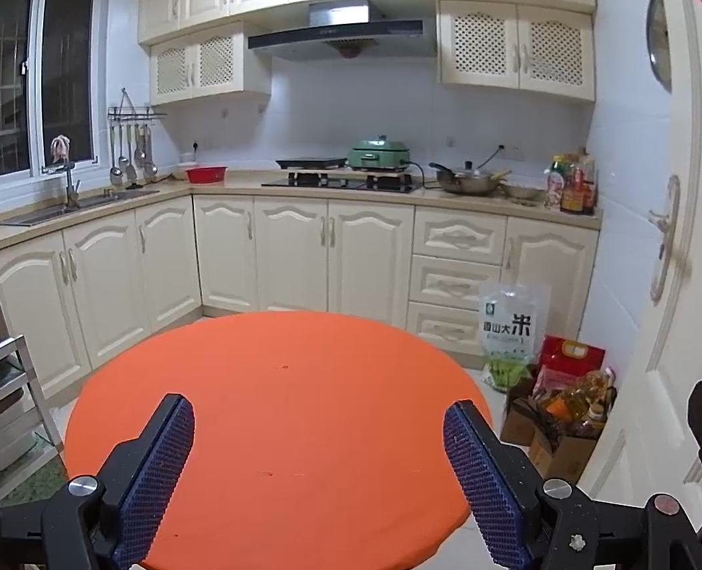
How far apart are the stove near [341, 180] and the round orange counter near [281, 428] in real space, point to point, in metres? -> 1.79 m
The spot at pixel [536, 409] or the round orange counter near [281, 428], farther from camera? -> the spot at pixel [536, 409]
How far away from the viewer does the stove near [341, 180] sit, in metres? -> 2.07 m
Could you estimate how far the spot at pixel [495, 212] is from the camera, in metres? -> 1.75 m
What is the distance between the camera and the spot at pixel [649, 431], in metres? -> 0.43 m
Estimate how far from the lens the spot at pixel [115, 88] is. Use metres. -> 2.06 m
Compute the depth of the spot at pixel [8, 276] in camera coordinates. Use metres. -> 1.21 m
